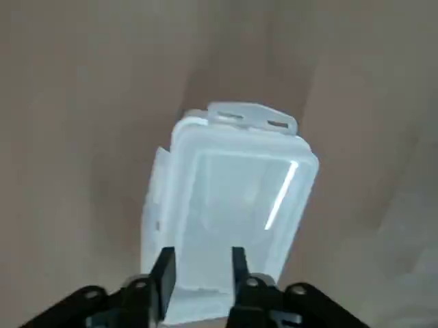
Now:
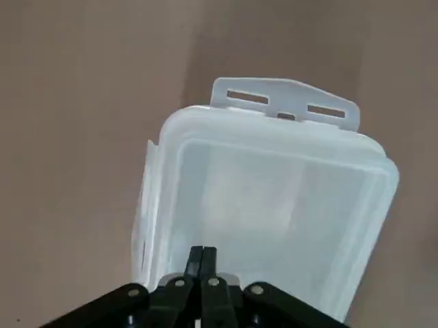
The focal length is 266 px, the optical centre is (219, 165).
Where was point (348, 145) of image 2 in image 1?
[290, 146]
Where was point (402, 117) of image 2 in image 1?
[340, 123]
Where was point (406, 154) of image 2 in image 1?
[344, 149]
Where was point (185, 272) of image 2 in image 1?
on the gripper
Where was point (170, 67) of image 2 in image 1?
[174, 84]
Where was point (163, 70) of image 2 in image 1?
[169, 86]
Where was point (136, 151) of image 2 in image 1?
[148, 144]
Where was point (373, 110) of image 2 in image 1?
[320, 117]
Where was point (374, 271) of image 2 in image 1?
[322, 234]
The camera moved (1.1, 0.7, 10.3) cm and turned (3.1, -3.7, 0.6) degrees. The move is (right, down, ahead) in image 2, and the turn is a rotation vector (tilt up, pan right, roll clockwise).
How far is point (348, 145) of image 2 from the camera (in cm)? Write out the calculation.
Same point in image 1: (290, 146)
Lens distortion: small
Without the rotation = (290, 146) rotated by (-3.1, 3.7, -0.6) degrees = (308, 159)
Shift in x = 308 - 348 = -40 px
Pixels from centre = 308 - 219 = 89 px
Depth = (focal length · move right - pixels from centre · move ahead) / shift = (266 · 1.1 - 89 · 10.3) / (-40) = (292.6 - 916.7) / (-40) = -624.1 / (-40) = 15.6 cm
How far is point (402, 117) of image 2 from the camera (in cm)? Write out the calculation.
Same point in image 1: (340, 123)
Lens distortion: small
Without the rotation = (340, 123) rotated by (-3.1, 3.7, -0.6) degrees = (360, 135)
Shift in x = 360 - 402 = -42 px
Pixels from centre = 360 - 219 = 141 px
Depth = (focal length · move right - pixels from centre · move ahead) / shift = (266 · 1.1 - 141 · 10.3) / (-42) = (292.6 - 1452.3) / (-42) = -1159.7 / (-42) = 27.6 cm
